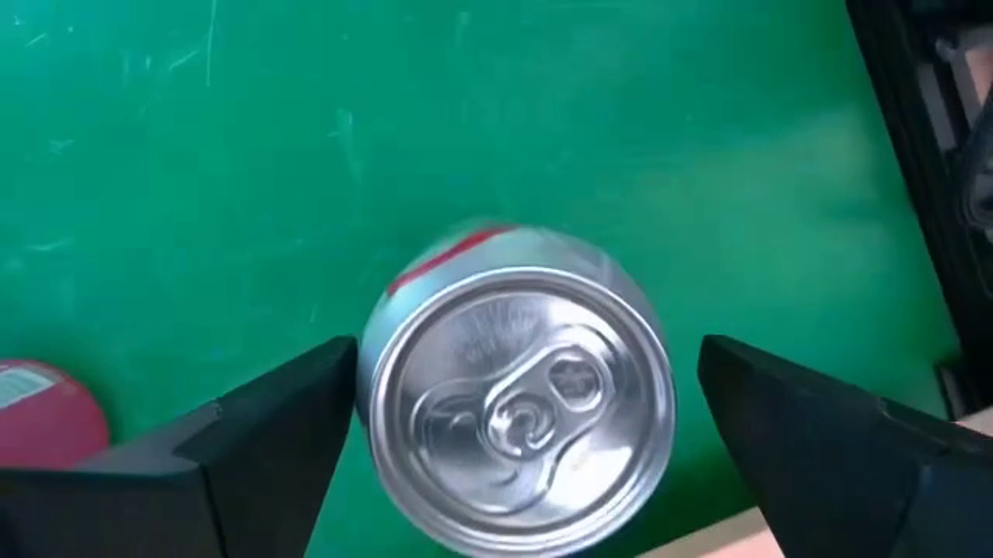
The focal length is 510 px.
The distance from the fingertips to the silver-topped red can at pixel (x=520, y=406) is 1.7 centimetres.
